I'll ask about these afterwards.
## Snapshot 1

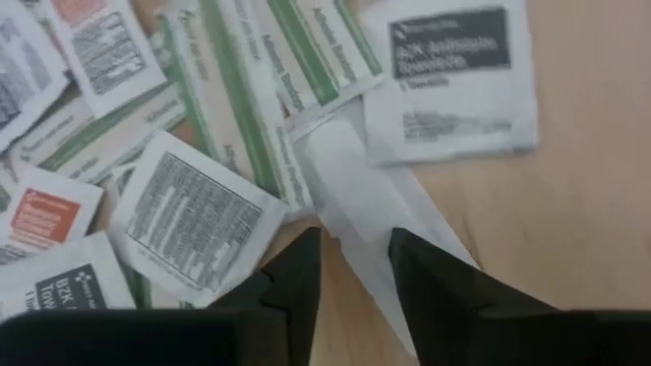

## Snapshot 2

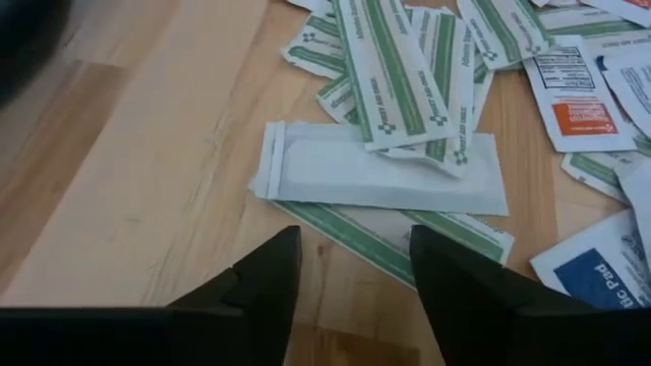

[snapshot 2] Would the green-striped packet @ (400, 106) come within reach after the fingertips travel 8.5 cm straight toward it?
yes
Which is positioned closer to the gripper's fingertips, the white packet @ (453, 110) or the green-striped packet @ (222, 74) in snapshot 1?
the white packet
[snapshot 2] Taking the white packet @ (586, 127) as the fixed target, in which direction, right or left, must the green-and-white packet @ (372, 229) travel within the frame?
right
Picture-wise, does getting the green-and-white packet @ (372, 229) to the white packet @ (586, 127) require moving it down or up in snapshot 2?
up
